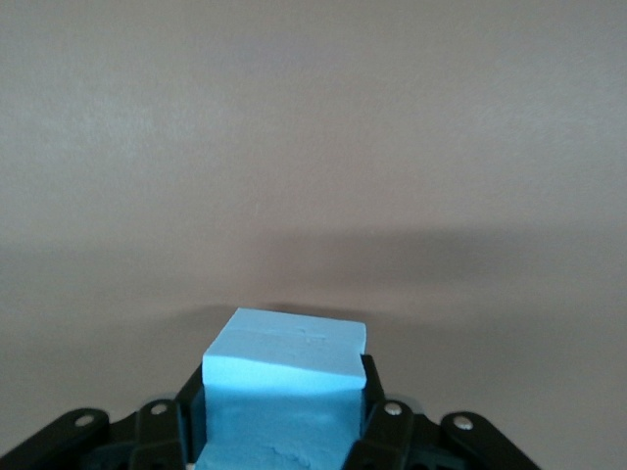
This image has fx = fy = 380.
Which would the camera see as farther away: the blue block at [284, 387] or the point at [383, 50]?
Probably the point at [383, 50].
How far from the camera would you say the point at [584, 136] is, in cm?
It's 20.8 centimetres away.
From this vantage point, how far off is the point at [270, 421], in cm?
The camera is 12.8 centimetres from the point at [270, 421].
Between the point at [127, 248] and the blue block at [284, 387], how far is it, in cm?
It's about 12.5 centimetres.
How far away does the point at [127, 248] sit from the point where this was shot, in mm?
The point at [127, 248] sits about 202 millimetres away.
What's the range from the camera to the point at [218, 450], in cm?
The camera is 12.9 centimetres from the point at [218, 450].
